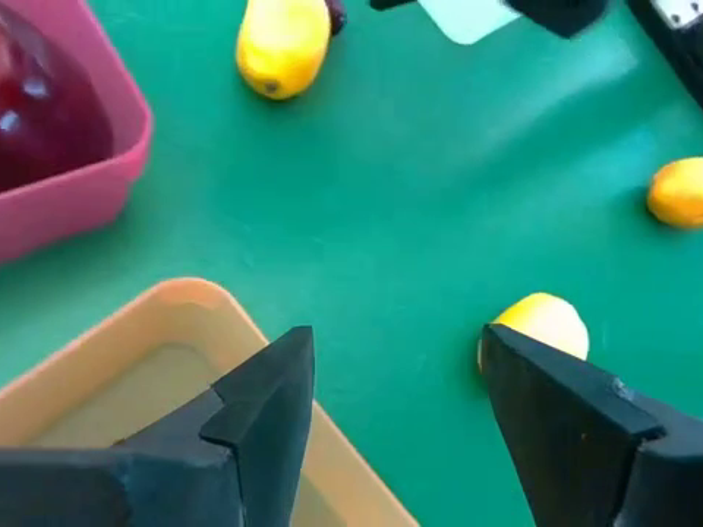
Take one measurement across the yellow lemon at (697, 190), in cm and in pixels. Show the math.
Physical span ≈ 5.4 cm
Opposite edges: (697, 157), (697, 227)
Apparent span = 227 − 157 = 70 px
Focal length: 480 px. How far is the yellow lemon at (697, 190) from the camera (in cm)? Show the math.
Depth = focal length × physical span ÷ apparent span = 480 × 5.4 ÷ 70 = 37.0 cm
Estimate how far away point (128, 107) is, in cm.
17.9
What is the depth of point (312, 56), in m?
0.253
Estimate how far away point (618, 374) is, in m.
0.321
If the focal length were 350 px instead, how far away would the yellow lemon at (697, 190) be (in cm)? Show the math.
Depth = focal length × physical span ÷ apparent span = 350 × 5.4 ÷ 70 = 27.0 cm
